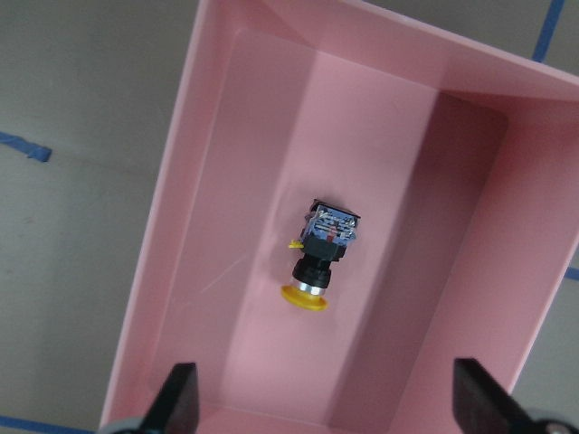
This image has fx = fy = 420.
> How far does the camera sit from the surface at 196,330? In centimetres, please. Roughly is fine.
34 centimetres
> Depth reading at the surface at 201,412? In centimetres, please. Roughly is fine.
34 centimetres
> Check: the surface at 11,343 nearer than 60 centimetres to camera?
yes
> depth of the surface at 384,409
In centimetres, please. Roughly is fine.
37 centimetres
